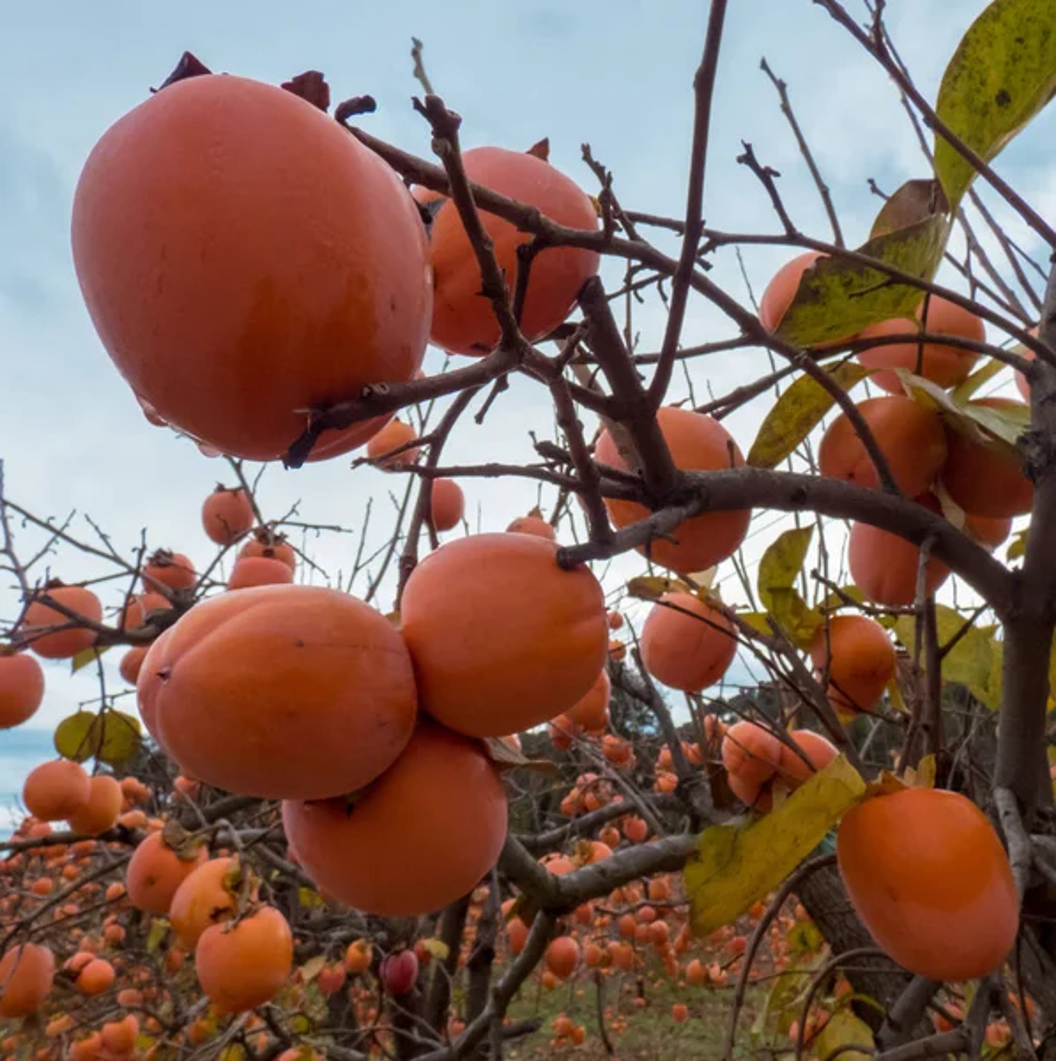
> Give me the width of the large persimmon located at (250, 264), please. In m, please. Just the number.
0.077
